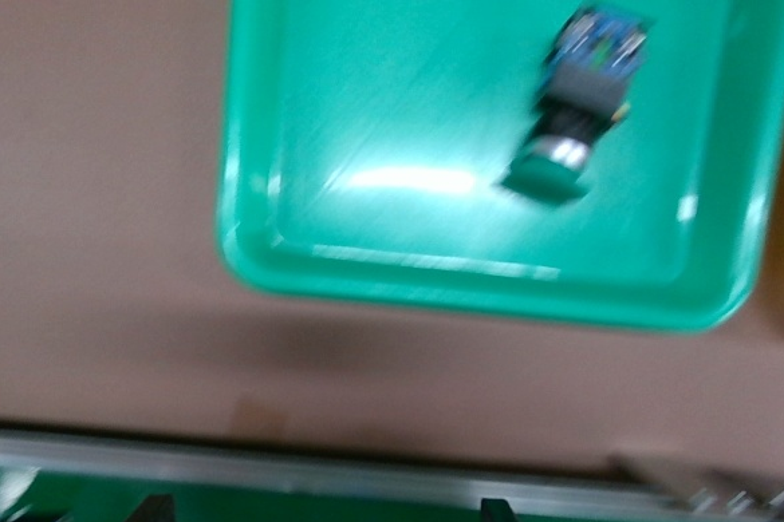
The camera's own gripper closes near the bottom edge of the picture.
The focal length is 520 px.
How should I move, left or right, to get my gripper in line with the green tray at column 379, row 117?
Answer: right
Robot self-check: advance 8 inches in gripper direction; still short of the green tray at column 379, row 117? Write 1 for yes and 0 for no.
Answer: 0
From what the wrist cam shows, up or down to be dead-on the green tray at column 379, row 117?
Answer: up
